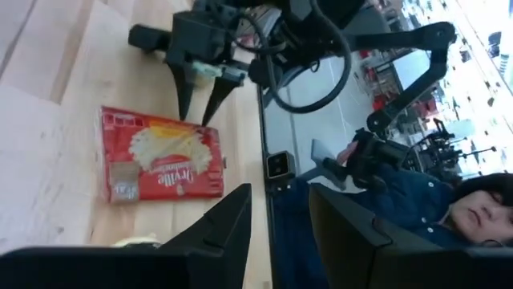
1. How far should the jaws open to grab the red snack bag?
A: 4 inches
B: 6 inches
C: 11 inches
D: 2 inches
A
